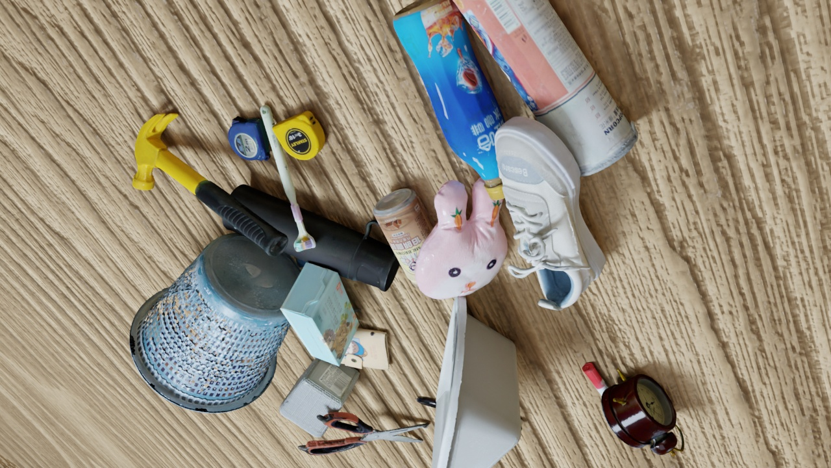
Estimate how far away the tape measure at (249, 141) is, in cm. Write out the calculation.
Opposite edges: (249, 118), (249, 160)
Real size across the line of sight: about 5.5 cm
Apparent size = 160 - 118 = 42 px
Focal length: about 600 px
Depth = focal length * real size / apparent size = 600 * 5.5 / 42 = 78.6 cm
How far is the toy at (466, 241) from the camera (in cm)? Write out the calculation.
Opposite edges: (456, 180), (456, 298)
Real size across the line of sight: about 13.8 cm
Apparent size = 298 - 180 = 118 px
Depth = focal length * real size / apparent size = 600 * 13.8 / 118 = 70.2 cm
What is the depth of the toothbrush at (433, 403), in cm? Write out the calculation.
Opposite edges: (416, 397), (524, 421)
Real size across the line of sight: about 17.6 cm
Apparent size = sqrt((524 - 416)^2 + (421 - 397)^2) = 111 px
Depth = focal length * real size / apparent size = 600 * 17.6 / 111 = 95.1 cm
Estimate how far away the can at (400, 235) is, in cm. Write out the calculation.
Opposite edges: (374, 206), (415, 283)
Real size across the line of sight: about 10.9 cm
Apparent size = sqrt((415 - 374)^2 + (283 - 206)^2) = 87 px
Depth = focal length * real size / apparent size = 600 * 10.9 / 87 = 75.2 cm
